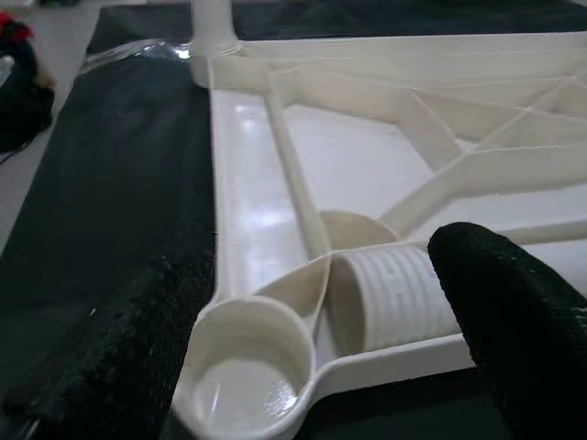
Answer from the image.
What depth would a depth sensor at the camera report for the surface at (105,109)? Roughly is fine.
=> 35 cm, roughly.
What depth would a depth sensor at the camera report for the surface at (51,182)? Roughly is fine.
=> 27 cm, roughly.
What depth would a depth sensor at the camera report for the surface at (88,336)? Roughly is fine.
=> 6 cm, roughly.
